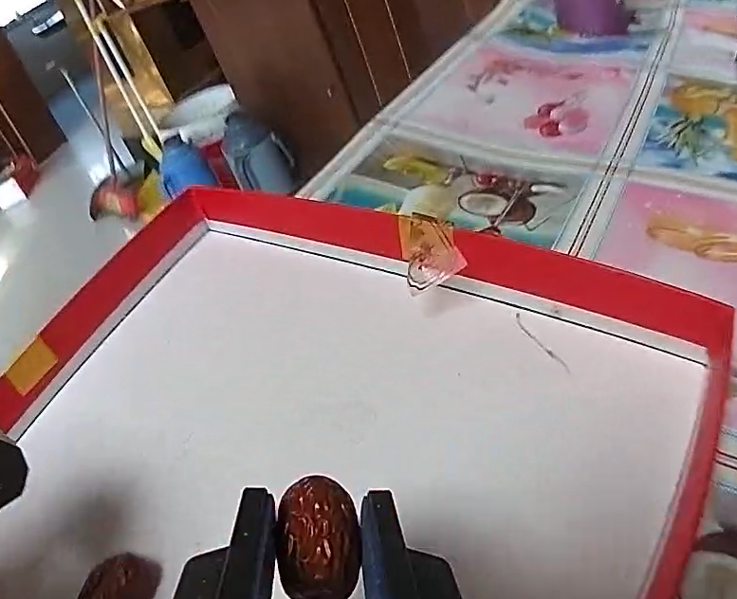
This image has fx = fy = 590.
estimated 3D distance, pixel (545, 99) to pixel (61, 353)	322 mm
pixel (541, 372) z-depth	200 mm
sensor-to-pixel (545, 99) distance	355 mm
